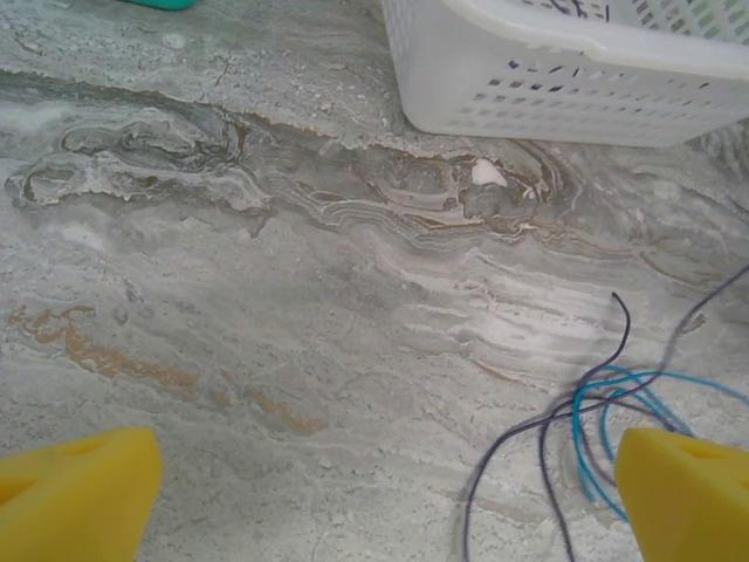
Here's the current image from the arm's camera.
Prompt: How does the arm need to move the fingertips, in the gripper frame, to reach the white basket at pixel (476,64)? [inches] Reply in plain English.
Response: I'd say 1.4 in to the right, 2.8 in up and 5.3 in forward.

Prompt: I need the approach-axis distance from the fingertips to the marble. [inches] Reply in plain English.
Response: 4.5 in or so.

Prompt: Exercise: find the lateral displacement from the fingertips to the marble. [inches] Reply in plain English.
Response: My estimate is 2.1 in to the left.

